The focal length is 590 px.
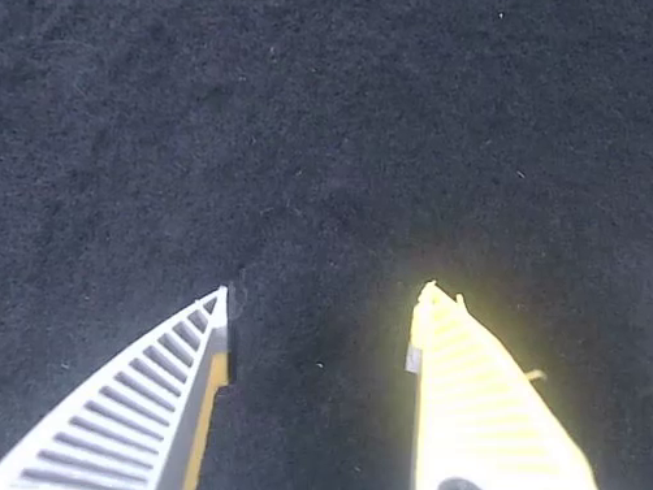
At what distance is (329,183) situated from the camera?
0.614 ft

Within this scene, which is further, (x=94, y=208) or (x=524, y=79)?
(x=524, y=79)

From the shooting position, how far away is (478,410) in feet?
0.326

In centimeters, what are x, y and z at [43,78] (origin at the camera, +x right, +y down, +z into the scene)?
(-8.9, -5.2, 18.0)

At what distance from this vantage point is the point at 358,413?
0.169 meters

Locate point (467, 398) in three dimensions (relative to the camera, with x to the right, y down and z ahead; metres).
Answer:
(0.024, 0.026, 0.103)

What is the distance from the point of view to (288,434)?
6.46 inches

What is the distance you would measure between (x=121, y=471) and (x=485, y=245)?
13.6 centimetres

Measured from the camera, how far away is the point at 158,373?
0.346ft

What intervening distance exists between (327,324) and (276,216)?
0.036 metres

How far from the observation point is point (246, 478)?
0.522 feet

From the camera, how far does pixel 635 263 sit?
0.197 metres

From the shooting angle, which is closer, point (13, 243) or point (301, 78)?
point (13, 243)

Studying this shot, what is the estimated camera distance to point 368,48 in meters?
0.204

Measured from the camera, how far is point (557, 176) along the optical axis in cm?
20.1

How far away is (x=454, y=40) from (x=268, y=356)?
128mm

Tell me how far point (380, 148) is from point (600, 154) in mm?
76

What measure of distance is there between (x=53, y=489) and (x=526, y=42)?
0.204 metres

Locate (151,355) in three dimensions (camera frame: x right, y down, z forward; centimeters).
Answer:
(-3.3, 2.1, 10.9)

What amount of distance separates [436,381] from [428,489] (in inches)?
1.21
